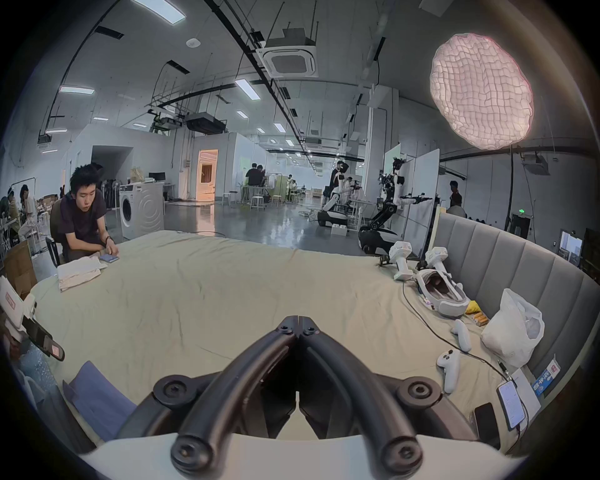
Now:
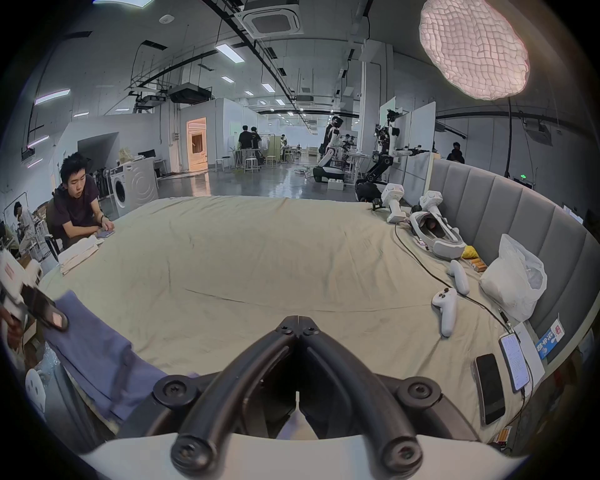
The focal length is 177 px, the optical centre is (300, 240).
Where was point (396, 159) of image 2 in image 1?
[399, 207]
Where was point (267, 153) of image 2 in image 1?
[273, 192]
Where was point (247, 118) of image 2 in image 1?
[257, 155]
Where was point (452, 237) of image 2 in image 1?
[457, 295]
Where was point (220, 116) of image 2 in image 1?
[231, 150]
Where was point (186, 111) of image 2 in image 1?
[200, 139]
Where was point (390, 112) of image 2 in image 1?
[396, 160]
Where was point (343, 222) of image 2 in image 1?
[353, 281]
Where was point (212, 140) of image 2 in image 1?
[221, 173]
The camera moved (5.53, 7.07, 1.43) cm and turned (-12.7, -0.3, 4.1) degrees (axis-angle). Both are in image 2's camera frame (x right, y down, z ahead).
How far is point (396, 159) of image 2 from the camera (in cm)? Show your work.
Match in image 1: (399, 207)
Lens distortion: too large to triangulate
Depth ≈ 301.4 cm
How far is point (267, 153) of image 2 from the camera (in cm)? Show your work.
Match in image 1: (273, 192)
Lens distortion: too large to triangulate
Depth ≈ 604.6 cm
